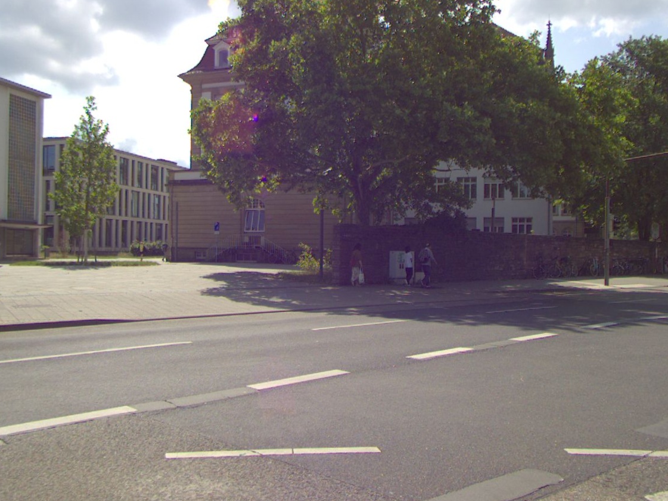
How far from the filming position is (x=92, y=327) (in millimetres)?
10828

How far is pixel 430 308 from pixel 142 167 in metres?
69.0

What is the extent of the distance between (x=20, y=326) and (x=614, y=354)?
33.0 feet

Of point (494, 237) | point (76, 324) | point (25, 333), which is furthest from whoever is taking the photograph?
point (494, 237)

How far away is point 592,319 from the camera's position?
42.5 feet

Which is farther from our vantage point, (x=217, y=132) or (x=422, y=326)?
(x=217, y=132)

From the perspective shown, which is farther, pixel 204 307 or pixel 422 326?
pixel 204 307

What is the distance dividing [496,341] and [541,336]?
1.25 m

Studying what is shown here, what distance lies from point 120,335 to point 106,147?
26.5 meters

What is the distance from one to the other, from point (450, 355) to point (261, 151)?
18180mm

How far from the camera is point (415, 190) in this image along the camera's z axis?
30701mm

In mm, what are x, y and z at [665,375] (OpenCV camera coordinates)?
(3810, 1385, 7255)

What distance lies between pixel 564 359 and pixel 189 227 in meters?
39.1

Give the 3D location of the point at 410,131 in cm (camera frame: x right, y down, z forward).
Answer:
(267, -405, 2105)

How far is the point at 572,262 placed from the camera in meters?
35.9

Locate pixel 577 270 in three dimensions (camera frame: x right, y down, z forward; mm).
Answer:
(13972, 1120, 35661)

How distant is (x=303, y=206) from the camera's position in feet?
138

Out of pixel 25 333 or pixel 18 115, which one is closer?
pixel 25 333

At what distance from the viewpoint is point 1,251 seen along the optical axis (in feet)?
137

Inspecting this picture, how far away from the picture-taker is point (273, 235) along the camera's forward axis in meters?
42.6

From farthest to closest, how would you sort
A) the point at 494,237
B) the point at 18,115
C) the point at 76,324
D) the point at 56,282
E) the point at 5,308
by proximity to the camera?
1. the point at 18,115
2. the point at 494,237
3. the point at 56,282
4. the point at 5,308
5. the point at 76,324

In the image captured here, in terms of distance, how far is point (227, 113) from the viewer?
2215 cm

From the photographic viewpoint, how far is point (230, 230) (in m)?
43.4
